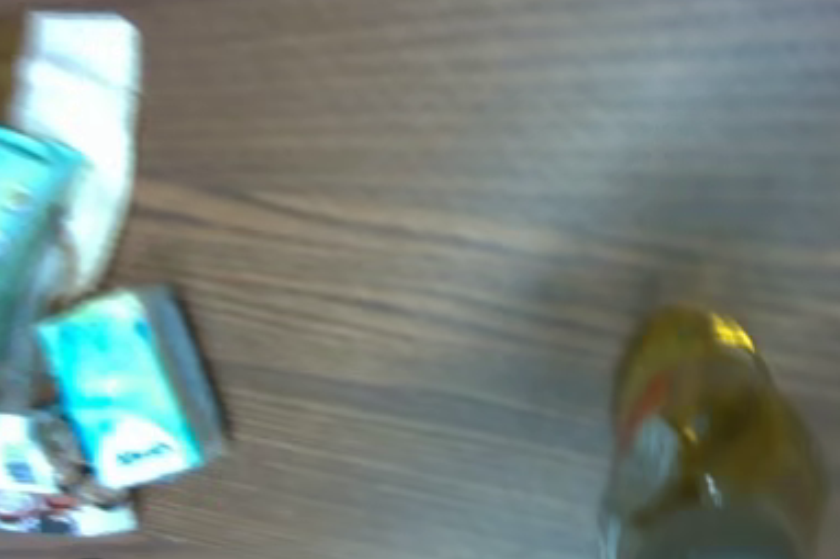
Query: Depth reading at the teal packet at x=119, y=345? Answer in a sentence.
Result: The teal packet at x=119, y=345 sits about 28.0 cm away.
Query: Check whether the teal packet at x=119, y=345 measures more than 4 cm from side to side. Yes or no?
Result: Yes.
